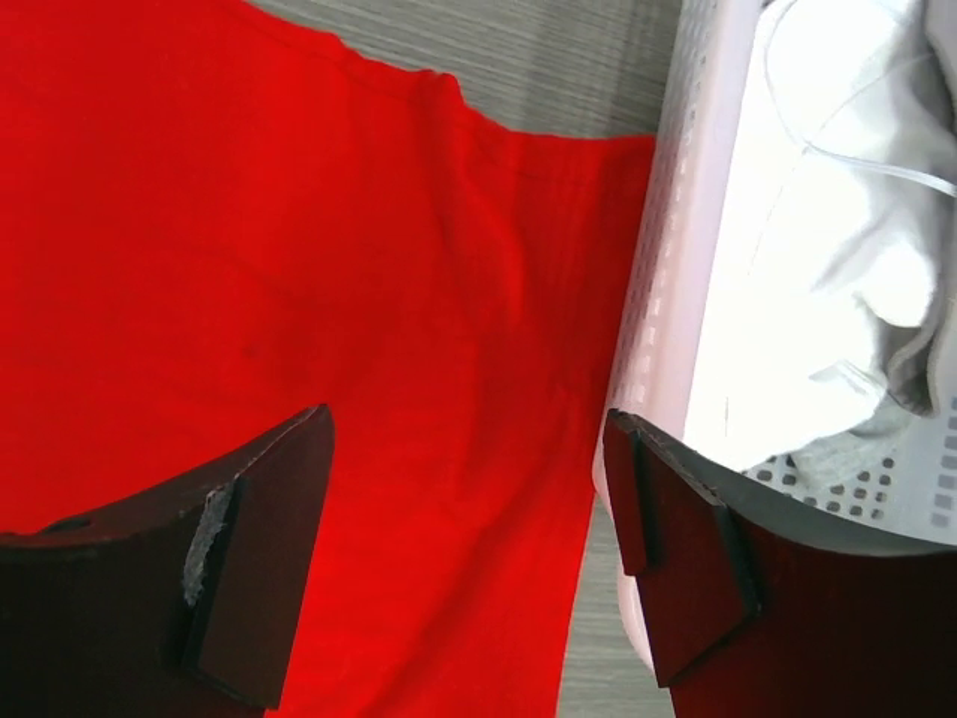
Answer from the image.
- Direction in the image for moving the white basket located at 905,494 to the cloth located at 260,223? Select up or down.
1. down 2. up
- 2
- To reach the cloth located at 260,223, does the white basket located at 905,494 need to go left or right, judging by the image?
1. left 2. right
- 1
